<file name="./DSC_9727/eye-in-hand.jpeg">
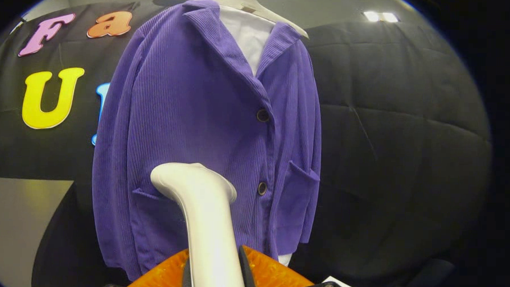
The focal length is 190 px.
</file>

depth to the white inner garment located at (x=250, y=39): 0.283 meters
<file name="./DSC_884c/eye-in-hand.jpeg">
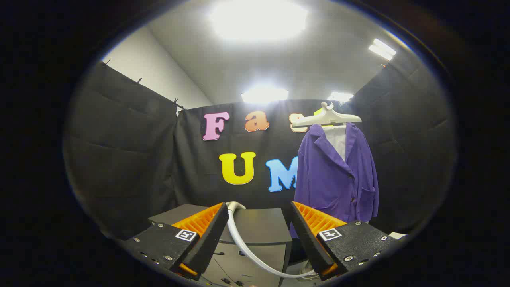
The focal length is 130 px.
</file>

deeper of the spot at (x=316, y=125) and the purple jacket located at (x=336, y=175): the spot at (x=316, y=125)
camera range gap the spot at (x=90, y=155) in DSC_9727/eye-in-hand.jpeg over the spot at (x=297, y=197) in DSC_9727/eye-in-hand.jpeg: 0.213 meters
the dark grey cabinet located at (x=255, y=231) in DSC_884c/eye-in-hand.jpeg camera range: 0.333 meters
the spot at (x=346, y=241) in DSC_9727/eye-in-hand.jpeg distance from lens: 0.582 meters
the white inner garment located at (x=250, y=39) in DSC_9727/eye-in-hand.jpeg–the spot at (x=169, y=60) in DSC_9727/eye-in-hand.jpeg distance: 0.155 meters
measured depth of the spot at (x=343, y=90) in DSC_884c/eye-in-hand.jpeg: 2.555 meters
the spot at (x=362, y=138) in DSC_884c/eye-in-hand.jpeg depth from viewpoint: 0.469 meters
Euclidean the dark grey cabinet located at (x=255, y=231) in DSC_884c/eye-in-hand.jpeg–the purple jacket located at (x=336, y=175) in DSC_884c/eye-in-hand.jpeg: 0.385 meters
